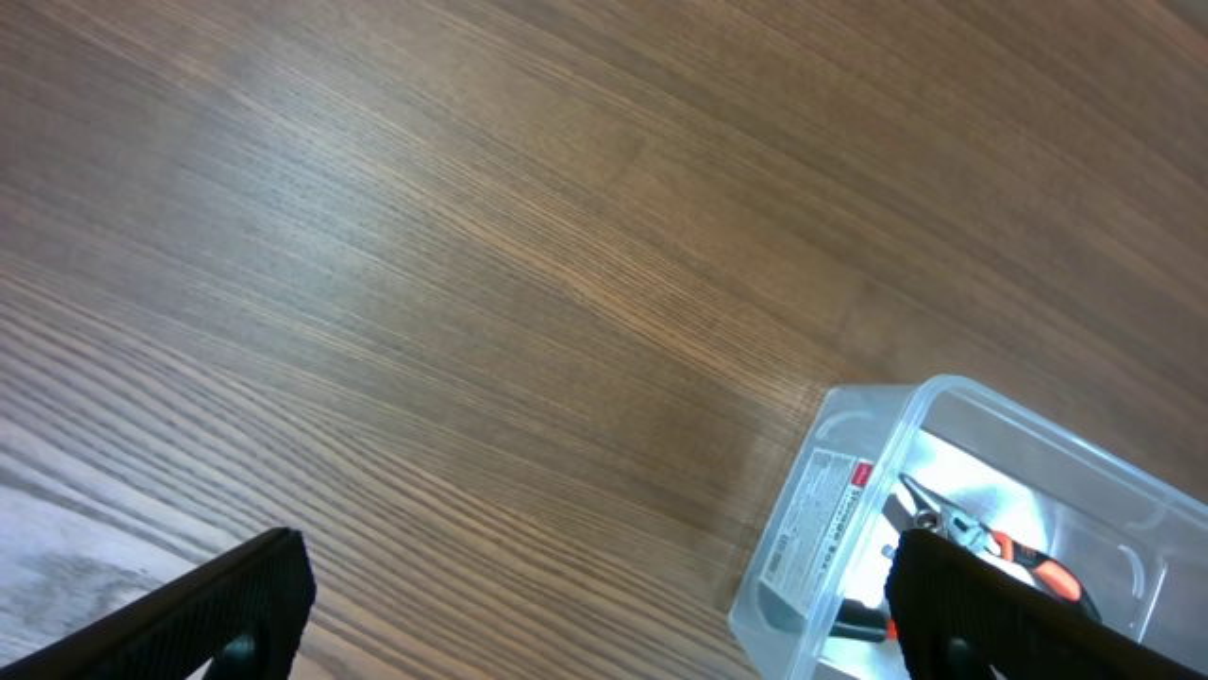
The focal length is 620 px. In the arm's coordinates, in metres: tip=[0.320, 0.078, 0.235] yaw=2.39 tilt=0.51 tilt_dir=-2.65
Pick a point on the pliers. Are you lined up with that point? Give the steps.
Pliers: pixel (1050, 573)
Where the gripper would land: (522, 411)
Error right in the image ≈ 0.331 m
Error up in the image ≈ -0.102 m
Image right, in the arm's axes = (cos(yaw), sin(yaw)) = (cos(2.39), sin(2.39)) = (-0.731, 0.683)
Image up, in the arm's axes = (-sin(yaw), cos(yaw)) = (-0.683, -0.731)
Move = error right × image right + error up × image up = 0.331 × (-0.731, 0.683) + (-0.102) × (-0.683, -0.731) = (-0.172, 0.301) m
New position = tip + move = (0.320, 0.078) + (-0.172, 0.301) = (0.148, 0.379) m
Distance to move = √((-0.172)² + 0.301²) = 0.347 m
Lined up (within 0.02 m)? 0.347 ≥ 0.02, so no
